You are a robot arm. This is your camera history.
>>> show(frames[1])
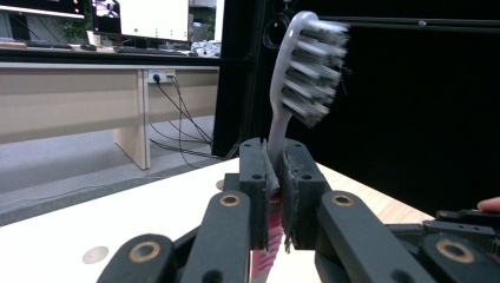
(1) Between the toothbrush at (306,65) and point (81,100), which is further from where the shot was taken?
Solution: Point (81,100).
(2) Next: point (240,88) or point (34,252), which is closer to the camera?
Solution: Point (34,252).
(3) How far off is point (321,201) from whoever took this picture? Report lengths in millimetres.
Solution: Roughly 73 mm.
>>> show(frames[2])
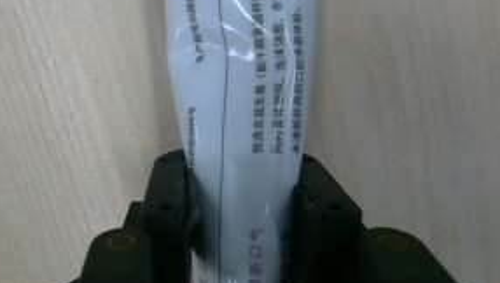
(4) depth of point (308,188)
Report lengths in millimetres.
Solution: Roughly 80 mm.
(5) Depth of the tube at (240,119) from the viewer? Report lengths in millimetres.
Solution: Roughly 77 mm.
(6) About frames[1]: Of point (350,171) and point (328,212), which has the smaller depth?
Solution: Point (328,212).
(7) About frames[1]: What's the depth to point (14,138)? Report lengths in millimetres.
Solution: Roughly 1202 mm.
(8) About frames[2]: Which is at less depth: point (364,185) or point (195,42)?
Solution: Point (195,42).
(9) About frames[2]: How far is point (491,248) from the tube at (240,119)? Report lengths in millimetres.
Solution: Roughly 95 mm.
